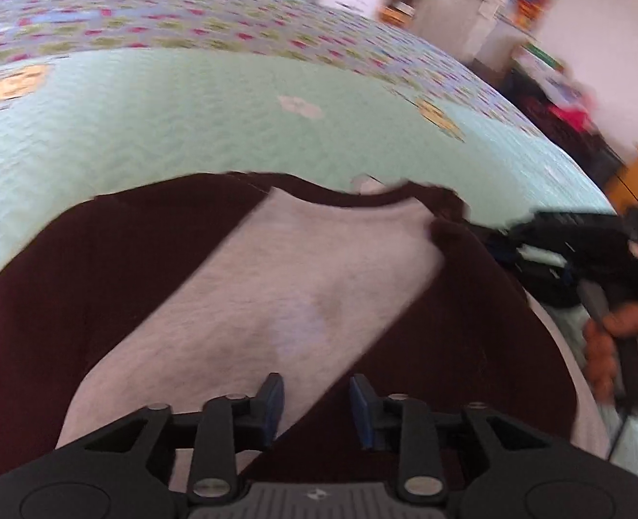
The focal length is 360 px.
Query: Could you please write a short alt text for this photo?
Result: A two-tone garment lies on a pale green cover, with a black gripper in the foreground and a hand holding a black device at the right.
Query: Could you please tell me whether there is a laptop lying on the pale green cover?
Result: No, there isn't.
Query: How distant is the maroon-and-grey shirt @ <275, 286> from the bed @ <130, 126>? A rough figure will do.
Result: 20 centimeters
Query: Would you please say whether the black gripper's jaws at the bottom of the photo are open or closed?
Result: They are open.
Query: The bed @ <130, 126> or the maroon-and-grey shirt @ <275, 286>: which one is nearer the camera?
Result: the maroon-and-grey shirt
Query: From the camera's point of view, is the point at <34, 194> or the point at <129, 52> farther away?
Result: the point at <129, 52>
